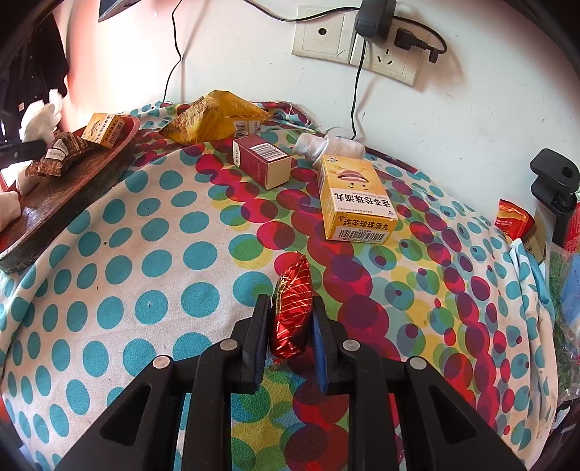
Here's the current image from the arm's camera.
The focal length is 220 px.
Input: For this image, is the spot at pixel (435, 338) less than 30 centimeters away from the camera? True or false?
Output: true
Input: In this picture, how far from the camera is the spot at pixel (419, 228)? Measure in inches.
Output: 7.5 inches
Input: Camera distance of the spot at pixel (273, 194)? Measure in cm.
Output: 19.6 centimeters
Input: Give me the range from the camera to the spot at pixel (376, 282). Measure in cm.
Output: 14.8 centimeters
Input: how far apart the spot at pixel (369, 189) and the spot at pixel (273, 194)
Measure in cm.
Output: 8.3 centimeters
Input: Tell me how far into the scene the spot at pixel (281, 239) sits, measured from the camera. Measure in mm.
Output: 164 millimeters
